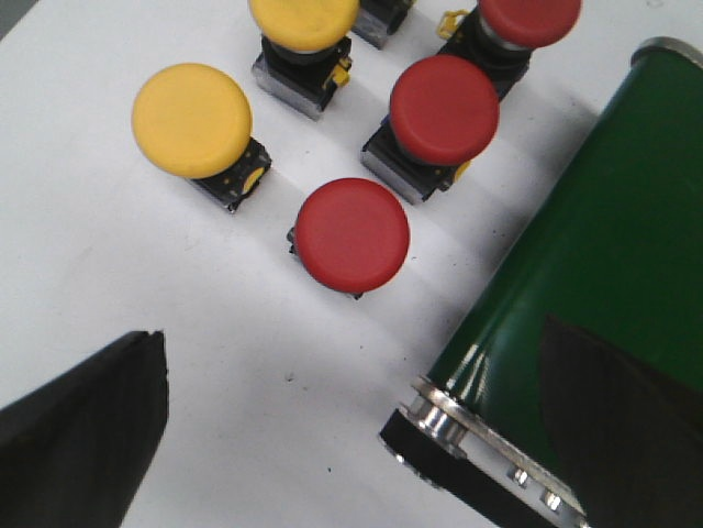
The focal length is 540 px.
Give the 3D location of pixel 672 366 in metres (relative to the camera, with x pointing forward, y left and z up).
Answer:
(0.185, -0.109, -0.043)

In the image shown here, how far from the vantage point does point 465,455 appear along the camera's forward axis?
17.8 centimetres

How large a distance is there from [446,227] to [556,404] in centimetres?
16.3

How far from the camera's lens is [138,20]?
10.09 inches

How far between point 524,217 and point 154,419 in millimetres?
207

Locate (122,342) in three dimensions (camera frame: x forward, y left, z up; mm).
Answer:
(88, 37, -17)

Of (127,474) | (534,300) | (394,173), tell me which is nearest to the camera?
(127,474)

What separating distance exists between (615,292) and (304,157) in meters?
0.143

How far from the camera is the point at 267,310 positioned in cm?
24.4

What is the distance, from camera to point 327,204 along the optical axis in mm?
176

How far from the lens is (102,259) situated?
0.241 meters

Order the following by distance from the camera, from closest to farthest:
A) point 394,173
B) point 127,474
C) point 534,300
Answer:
1. point 127,474
2. point 534,300
3. point 394,173

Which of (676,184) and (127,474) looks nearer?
(127,474)

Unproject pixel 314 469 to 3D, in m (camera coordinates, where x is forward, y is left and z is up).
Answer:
(0.238, 0.017, -0.101)

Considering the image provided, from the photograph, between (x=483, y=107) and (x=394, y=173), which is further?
(x=394, y=173)

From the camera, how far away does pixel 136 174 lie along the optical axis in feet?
0.810

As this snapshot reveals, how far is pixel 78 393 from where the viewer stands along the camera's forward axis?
0.072 metres

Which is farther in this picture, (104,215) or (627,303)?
(104,215)

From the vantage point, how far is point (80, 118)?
24.8 cm

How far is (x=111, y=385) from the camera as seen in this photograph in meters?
0.079

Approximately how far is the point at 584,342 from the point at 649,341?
116 millimetres

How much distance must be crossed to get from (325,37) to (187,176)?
6.6 centimetres
